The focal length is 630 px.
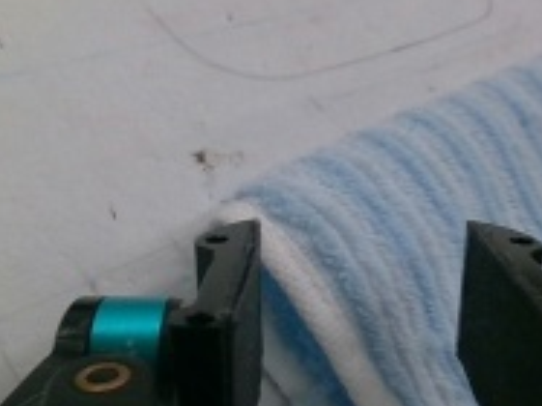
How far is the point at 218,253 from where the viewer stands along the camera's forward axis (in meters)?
0.091

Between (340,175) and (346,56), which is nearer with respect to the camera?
(340,175)

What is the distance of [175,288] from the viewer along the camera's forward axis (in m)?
0.129

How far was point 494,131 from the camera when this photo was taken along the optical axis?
0.183 metres

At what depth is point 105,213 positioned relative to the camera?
136mm

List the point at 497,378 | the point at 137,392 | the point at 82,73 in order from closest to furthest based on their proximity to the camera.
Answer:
the point at 137,392 < the point at 497,378 < the point at 82,73

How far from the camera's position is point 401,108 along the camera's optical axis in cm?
19.0

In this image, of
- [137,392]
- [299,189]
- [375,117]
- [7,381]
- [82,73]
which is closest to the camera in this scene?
[137,392]

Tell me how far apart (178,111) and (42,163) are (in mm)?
37

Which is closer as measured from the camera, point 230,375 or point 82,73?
point 230,375

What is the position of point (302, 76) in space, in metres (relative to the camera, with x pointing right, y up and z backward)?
(0.009, 0.036, -0.185)

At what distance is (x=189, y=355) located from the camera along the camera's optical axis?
0.237ft

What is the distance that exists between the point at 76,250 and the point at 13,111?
4.0 cm

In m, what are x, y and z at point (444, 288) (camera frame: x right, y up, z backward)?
(0.038, -0.019, -0.135)

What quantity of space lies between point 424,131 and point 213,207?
0.066 m

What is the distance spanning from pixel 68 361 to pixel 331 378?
0.055 metres

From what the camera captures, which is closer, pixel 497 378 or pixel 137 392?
pixel 137 392

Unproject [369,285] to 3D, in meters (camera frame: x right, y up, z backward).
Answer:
(0.019, -0.016, -0.119)

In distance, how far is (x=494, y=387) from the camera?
0.087 metres

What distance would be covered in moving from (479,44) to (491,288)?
15.9cm

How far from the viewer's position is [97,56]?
0.540ft

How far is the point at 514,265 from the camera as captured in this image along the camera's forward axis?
0.086 meters
